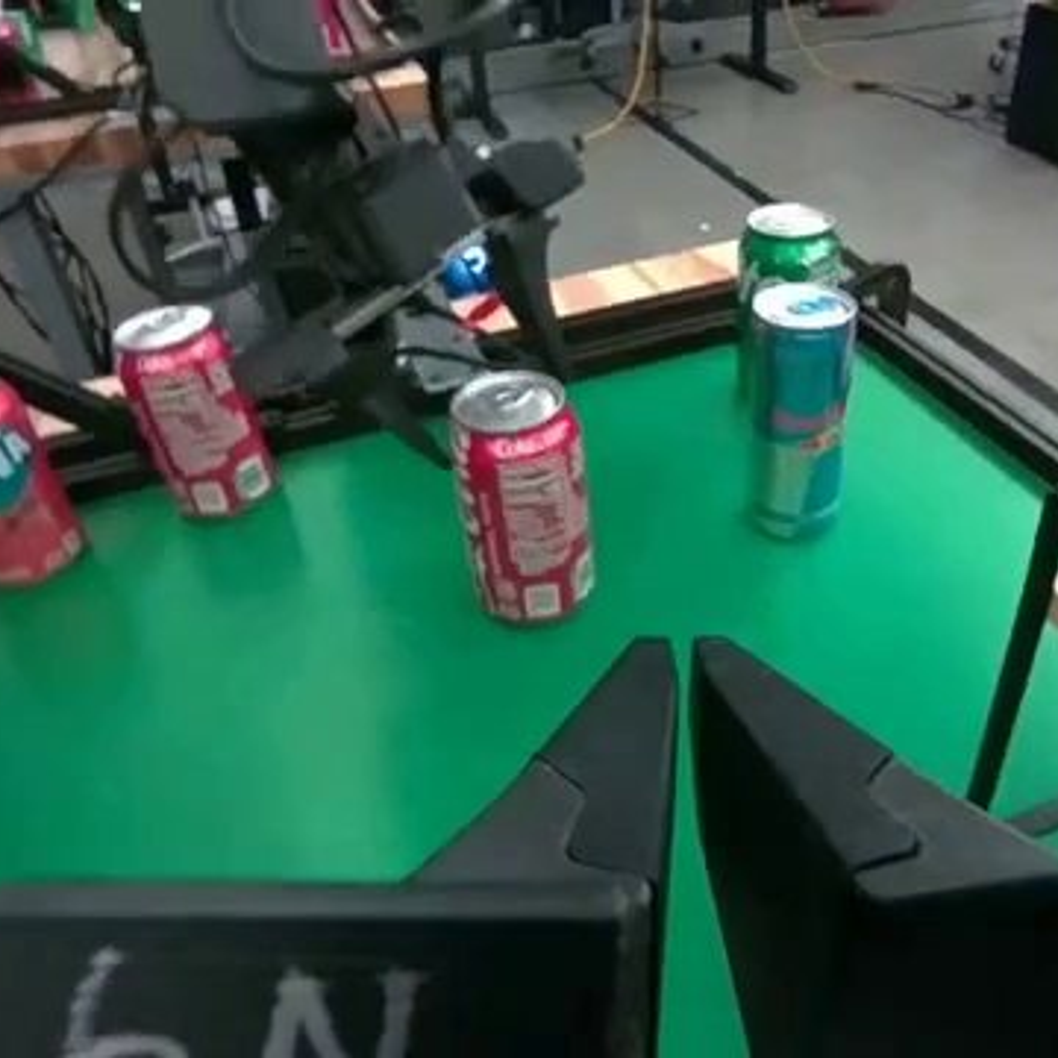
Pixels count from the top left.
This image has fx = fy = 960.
To help someone find the red Coca-Cola can seen at x=515, y=439, should I tell them to look left of the green can seen at x=792, y=245 in the image?
Yes.
A vertical line starts at the photo's centre and slides sideways. To reach a side edge without ever crossing the green can seen at x=792, y=245, which way should it slide, left or right?
Left.
Swiping on a touchscreen showing this image from the pale can seen at x=803, y=312 straight over to the red Coca-Cola can seen at x=515, y=439, would the swipe go left or right?
Left.
If the pale can seen at x=803, y=312 were knocked straight sideways toward the farther of the photo's left and right edges, which edge would it head for, right or left?
Left.
